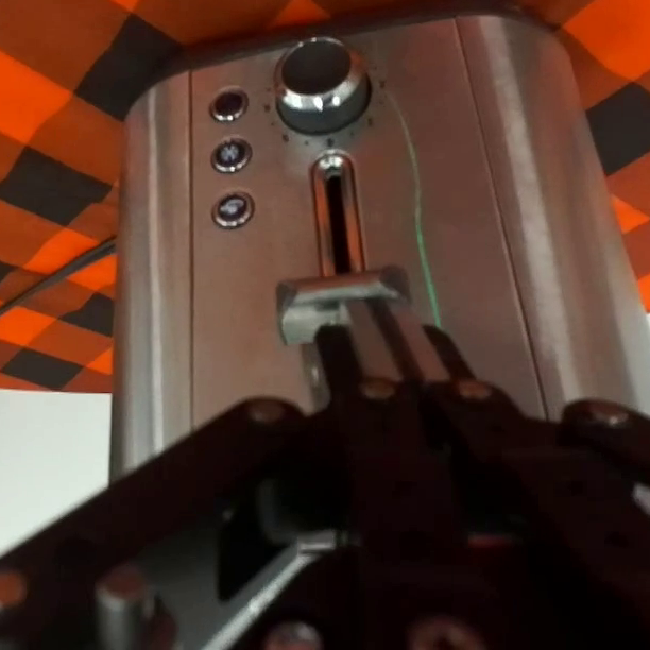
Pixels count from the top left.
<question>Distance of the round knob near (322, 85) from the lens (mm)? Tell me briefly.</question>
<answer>Relative to the camera, the round knob near (322, 85) sits at a depth of 213 mm.</answer>
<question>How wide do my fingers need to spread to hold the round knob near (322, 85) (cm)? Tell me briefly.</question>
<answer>To grasp the round knob near (322, 85), the gripper must open about 2.5 cm.</answer>
